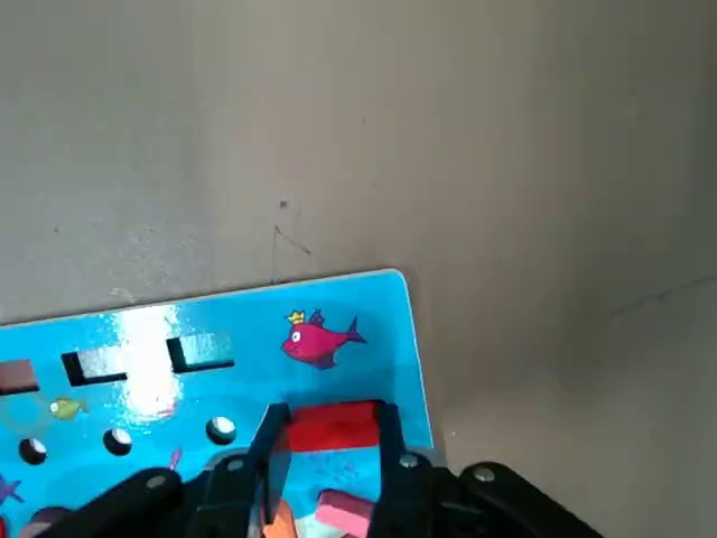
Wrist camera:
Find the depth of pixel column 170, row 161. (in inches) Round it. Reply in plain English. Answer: Pixel column 170, row 161 sits about 6 inches away.
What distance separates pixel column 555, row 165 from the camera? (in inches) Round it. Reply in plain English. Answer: 6 inches, roughly.
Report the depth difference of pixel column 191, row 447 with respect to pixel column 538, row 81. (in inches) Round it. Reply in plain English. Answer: Around 1 inch deeper.
